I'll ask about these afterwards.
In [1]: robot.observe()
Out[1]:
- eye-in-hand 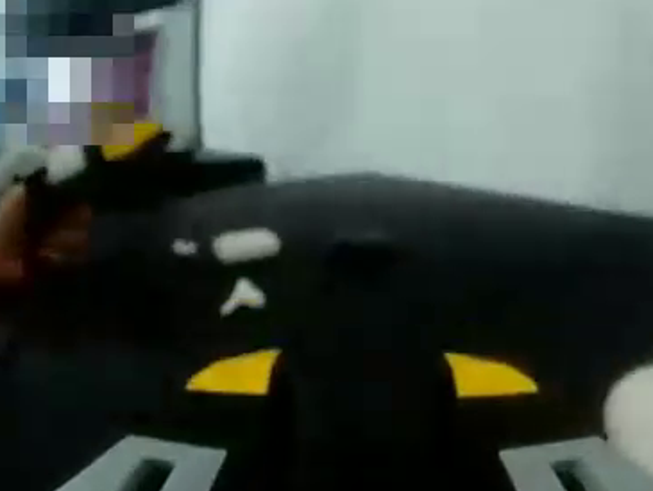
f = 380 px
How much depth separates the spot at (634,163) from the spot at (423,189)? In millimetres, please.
Relative to the spot at (634,163), the spot at (423,189) is further back by 281 millimeters.
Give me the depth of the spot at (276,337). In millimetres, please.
The spot at (276,337) appears at a camera distance of 217 millimeters.
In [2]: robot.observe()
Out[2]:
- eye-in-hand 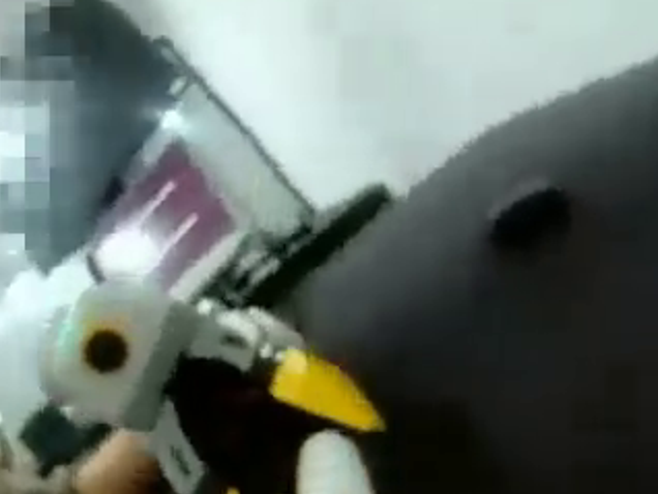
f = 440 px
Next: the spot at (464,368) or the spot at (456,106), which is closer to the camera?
Comparing the spot at (464,368) with the spot at (456,106), the nearer to the camera is the spot at (464,368).
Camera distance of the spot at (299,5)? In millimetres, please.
The distance between the lens and the spot at (299,5) is 969 millimeters.
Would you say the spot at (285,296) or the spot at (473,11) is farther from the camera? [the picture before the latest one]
Out of the spot at (285,296) and the spot at (473,11), the one further from the camera is the spot at (473,11).
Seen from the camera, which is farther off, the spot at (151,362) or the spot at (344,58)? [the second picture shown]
Measured from the camera, the farther of the spot at (151,362) and the spot at (344,58) is the spot at (344,58).
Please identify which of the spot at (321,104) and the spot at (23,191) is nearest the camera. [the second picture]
Of the spot at (321,104) and the spot at (23,191), the shallower in depth is the spot at (23,191).
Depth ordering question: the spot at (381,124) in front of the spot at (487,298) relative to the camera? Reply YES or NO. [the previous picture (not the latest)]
NO.
